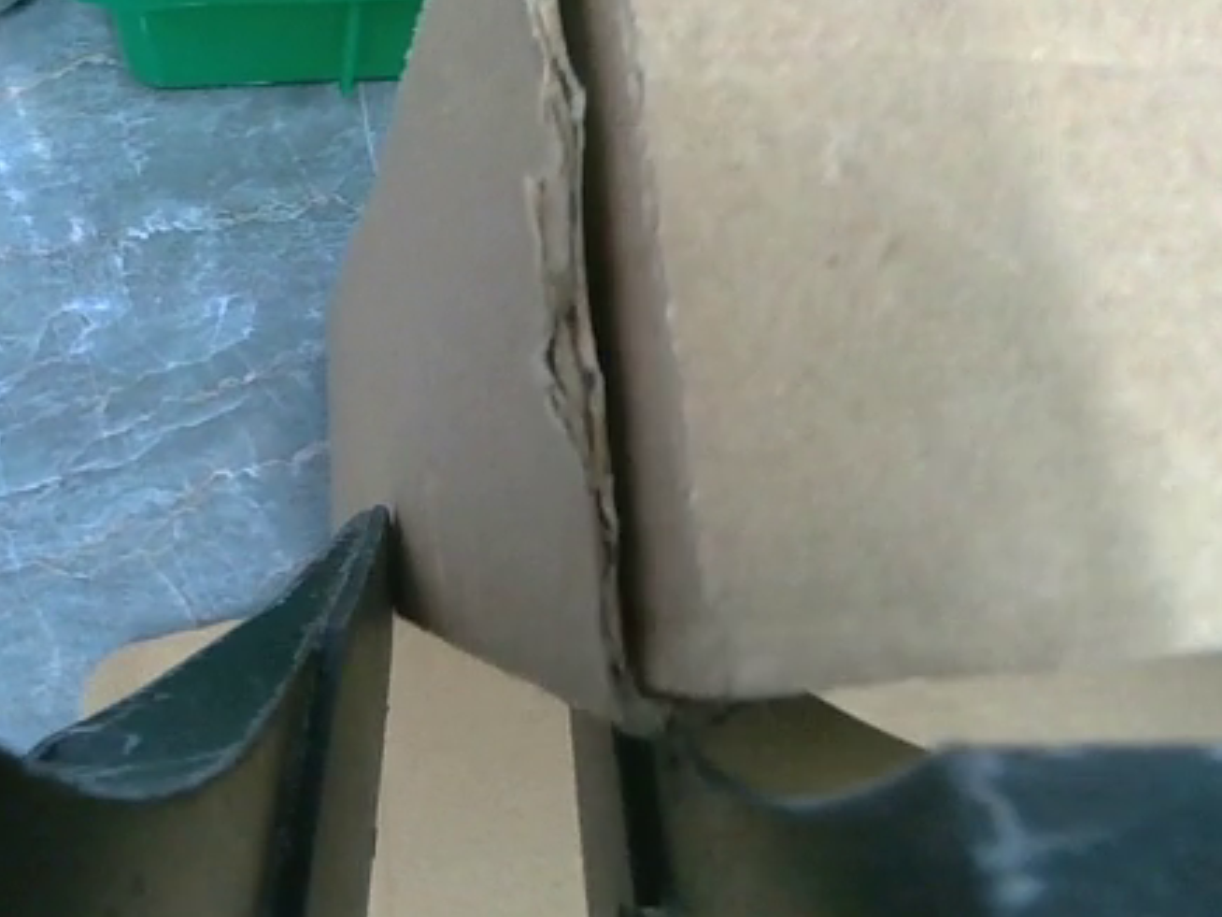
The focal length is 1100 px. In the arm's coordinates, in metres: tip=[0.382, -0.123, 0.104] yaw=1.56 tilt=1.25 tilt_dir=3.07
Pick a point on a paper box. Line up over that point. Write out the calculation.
Paper box: at (859, 284)
Spot straight below the gripper: (476, 541)
Gap right in the image ≈ 0.017 m
Gap up in the image ≈ 0.002 m
Image right, in the arm's axes = (cos(yaw), sin(yaw)) = (cos(1.56), sin(1.56)) = (0.011, 1.000)
Image up, in the arm's axes = (-sin(yaw), cos(yaw)) = (-1.000, 0.011)
Move = gap right × image right + gap up × image up = 0.017 × (0.011, 1.000) + 0.002 × (-1.000, 0.011) = (-0.002, 0.017) m
Target = tip + move = (0.382, -0.123) + (-0.002, 0.017) = (0.380, -0.106) m
Distance to move = √((-0.002)² + 0.017²) = 0.017 m
Already lined up (within 0.02 m)? 0.017 < 0.02, so yes
